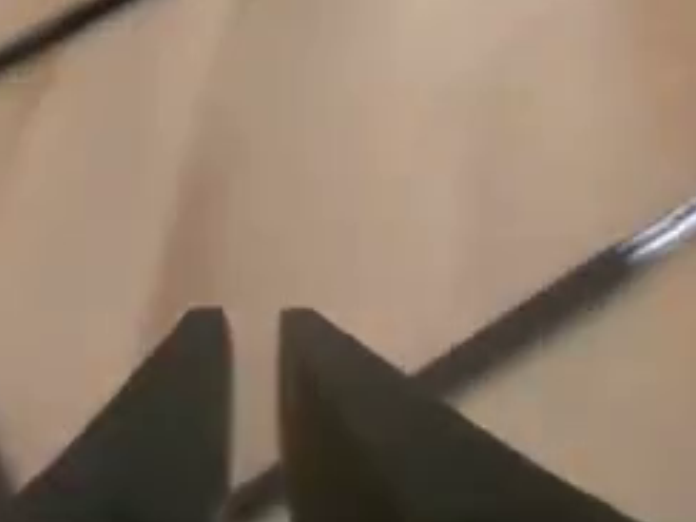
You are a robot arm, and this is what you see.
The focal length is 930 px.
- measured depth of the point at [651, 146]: 20.3 centimeters
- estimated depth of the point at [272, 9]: 24.5 centimeters
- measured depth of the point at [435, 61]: 22.6 centimeters
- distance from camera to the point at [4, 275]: 19.7 centimeters
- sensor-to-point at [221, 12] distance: 24.7 centimeters
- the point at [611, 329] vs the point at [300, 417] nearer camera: the point at [300, 417]
